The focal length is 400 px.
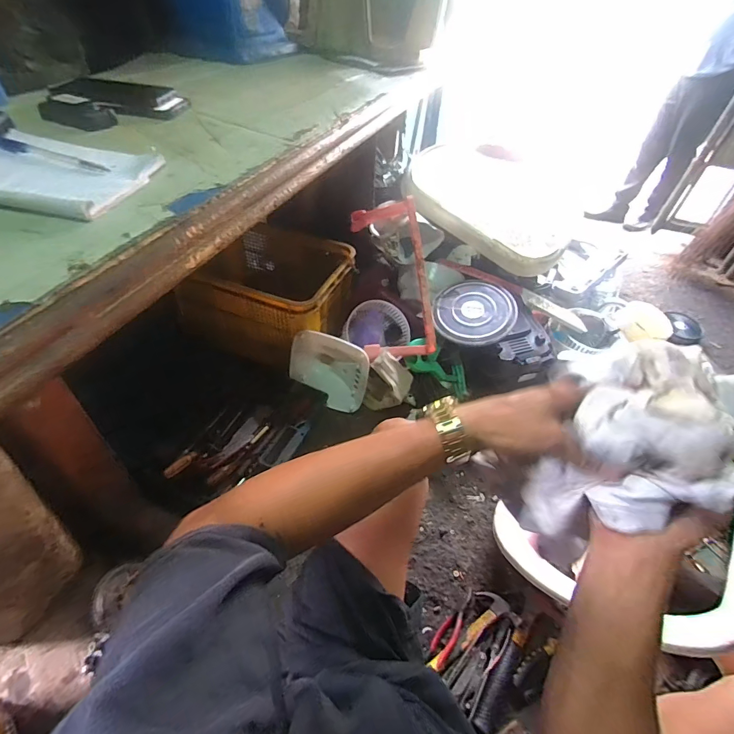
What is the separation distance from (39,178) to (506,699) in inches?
43.17

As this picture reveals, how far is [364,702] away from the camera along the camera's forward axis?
0.397 metres

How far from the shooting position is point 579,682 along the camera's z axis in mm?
330

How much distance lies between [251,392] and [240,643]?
0.946m

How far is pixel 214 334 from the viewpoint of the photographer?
1.094m

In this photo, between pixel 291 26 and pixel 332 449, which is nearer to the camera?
pixel 332 449

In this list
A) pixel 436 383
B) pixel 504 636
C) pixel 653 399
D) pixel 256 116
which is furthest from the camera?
pixel 436 383

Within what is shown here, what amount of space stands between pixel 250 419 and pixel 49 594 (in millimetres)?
540

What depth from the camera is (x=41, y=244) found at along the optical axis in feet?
1.220

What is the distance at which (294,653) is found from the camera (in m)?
0.496

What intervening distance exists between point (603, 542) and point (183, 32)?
1.250 m

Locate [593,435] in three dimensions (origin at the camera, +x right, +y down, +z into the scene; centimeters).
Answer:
(18.0, 5.5, 31.5)

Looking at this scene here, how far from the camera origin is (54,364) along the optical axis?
1.053 feet

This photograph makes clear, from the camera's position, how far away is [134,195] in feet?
1.476

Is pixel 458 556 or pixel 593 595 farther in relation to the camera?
pixel 458 556

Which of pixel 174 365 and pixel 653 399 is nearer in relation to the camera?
pixel 653 399

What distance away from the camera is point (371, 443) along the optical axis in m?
0.352

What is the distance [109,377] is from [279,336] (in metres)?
0.430

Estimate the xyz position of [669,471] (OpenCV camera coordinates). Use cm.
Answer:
(23.7, 8.2, 31.0)

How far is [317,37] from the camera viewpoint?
1.099 meters

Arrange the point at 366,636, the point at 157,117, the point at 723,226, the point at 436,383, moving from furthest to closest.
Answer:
the point at 723,226
the point at 436,383
the point at 157,117
the point at 366,636

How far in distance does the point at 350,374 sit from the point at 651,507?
90.9 centimetres

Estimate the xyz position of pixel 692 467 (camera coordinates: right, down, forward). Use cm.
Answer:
(24.1, 7.4, 29.3)
